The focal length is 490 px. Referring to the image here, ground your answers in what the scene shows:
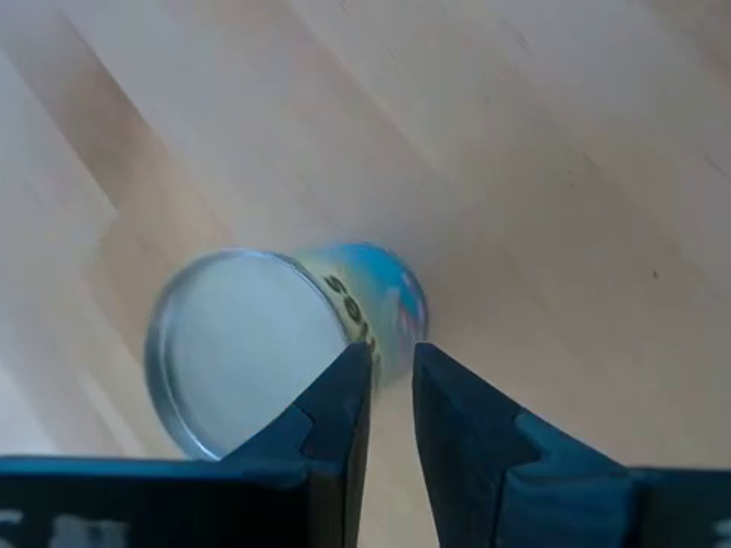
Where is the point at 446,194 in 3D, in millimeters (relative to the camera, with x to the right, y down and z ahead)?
(34, -34, 212)

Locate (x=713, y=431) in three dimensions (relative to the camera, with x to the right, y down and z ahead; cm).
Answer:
(13.0, 5.9, 18.8)

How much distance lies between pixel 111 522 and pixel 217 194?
0.749 feet

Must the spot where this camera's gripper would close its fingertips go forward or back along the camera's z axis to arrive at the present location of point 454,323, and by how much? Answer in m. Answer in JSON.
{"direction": "forward", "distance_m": 0.106}

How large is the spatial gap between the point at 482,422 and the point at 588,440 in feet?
0.522

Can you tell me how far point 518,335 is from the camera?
0.682ft

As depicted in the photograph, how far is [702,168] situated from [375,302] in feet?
0.424

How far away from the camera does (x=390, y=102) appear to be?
217 mm

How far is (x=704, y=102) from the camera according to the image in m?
0.181

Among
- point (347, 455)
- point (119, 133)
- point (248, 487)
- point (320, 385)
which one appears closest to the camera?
point (248, 487)

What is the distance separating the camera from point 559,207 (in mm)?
199

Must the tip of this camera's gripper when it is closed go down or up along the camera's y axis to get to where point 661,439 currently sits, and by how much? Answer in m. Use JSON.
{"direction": "down", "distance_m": 0.044}

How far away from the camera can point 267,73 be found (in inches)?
9.24

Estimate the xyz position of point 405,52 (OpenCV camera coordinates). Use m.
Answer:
(0.017, -0.095, 0.213)

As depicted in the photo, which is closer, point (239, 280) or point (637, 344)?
point (239, 280)

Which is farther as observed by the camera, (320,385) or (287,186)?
(287,186)

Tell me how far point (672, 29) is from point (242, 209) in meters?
0.192

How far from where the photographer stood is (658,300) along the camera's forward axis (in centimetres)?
19.1

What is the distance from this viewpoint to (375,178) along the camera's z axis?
0.222 meters

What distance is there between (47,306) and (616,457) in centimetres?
31.5

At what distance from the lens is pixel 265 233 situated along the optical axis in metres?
0.242

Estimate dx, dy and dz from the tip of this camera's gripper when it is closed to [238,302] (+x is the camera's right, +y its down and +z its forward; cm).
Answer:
(-4.3, -1.2, 3.3)

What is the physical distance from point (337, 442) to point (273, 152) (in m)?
0.196

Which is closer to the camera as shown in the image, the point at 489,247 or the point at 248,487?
the point at 248,487

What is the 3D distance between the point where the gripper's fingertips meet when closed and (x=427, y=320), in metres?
0.111

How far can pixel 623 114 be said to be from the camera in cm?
18.9

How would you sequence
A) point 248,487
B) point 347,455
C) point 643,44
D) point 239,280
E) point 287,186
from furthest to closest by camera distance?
point 287,186
point 643,44
point 239,280
point 347,455
point 248,487
